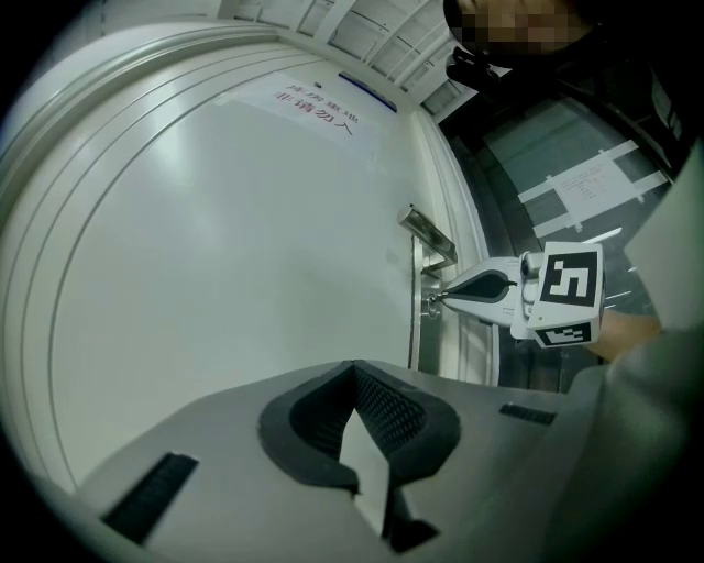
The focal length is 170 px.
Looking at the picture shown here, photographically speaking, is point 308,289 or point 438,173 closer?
point 308,289

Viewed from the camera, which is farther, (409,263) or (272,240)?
(409,263)

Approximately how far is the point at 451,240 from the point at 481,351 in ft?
0.756

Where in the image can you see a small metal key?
(431,300)

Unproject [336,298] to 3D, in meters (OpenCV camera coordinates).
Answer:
(-0.019, 0.020, 0.185)

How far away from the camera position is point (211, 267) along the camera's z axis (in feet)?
0.412

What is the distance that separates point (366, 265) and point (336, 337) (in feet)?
0.329

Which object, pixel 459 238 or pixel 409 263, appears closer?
pixel 409 263

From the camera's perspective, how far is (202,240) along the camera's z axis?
0.125m

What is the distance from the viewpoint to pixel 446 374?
234 millimetres

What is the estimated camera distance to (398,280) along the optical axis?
0.804 ft

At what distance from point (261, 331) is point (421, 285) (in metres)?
0.232

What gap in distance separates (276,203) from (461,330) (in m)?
0.339

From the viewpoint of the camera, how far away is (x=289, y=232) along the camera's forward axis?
0.572 ft

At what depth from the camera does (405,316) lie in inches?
9.23

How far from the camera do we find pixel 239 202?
150mm

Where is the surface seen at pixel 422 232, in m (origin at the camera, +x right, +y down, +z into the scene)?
(0.090, -0.063, 0.200)

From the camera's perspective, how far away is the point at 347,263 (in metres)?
0.204

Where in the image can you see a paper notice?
[314,109]
